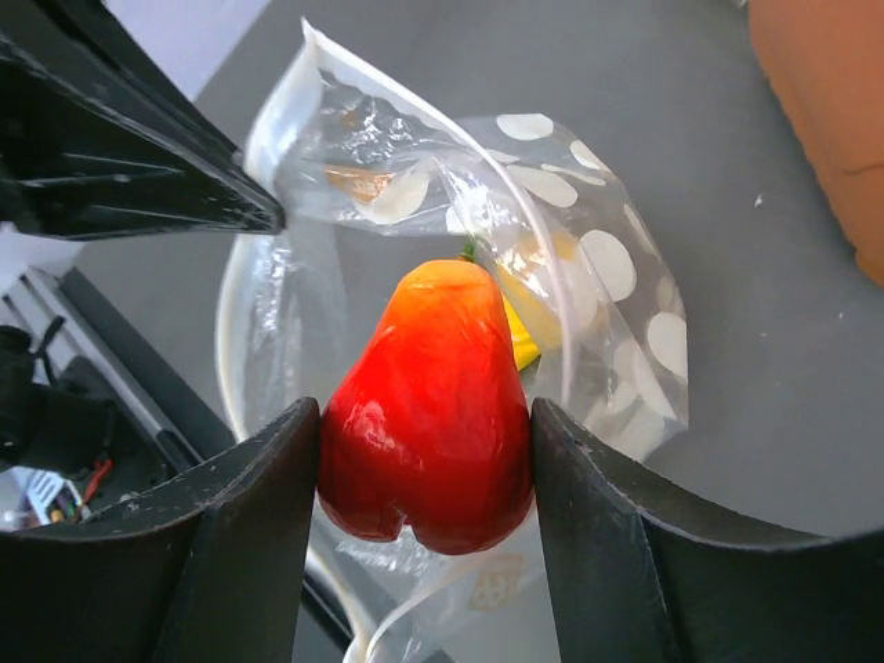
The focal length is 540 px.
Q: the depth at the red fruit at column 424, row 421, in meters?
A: 0.127 meters.
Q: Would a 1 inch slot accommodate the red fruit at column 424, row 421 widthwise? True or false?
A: False.
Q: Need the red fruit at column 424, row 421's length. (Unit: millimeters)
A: 76 millimeters.
